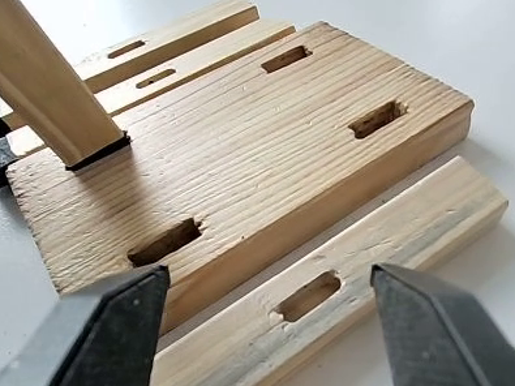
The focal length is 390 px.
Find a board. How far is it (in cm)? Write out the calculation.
Location: (261, 151)
Edge pixels: (47, 266), (442, 83)
Apparent size = √((442 - 47)² + (266 - 83)²) = 435 px
Actual size ≈ 20.7 cm
Distance from the camera = focal length · actual size / apparent size = 390 · 20.7 / 435 = 18.6 cm
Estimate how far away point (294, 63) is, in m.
0.237
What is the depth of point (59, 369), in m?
0.058
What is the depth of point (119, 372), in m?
0.074
